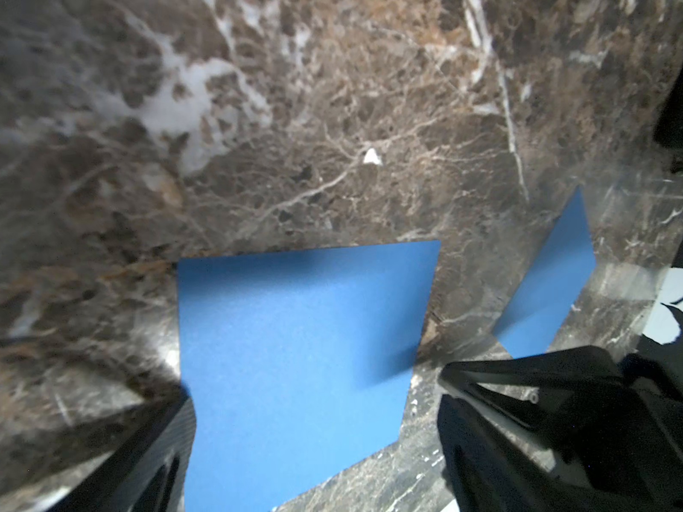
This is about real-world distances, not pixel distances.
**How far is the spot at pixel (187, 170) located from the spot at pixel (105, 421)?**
They're about 0.073 metres apart.

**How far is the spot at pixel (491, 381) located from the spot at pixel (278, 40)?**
They're about 0.170 metres apart.

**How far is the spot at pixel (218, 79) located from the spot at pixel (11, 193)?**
They're about 0.052 metres apart.

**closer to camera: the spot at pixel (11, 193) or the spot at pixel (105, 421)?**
The spot at pixel (11, 193), by the look of it.

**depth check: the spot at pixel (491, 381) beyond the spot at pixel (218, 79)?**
yes

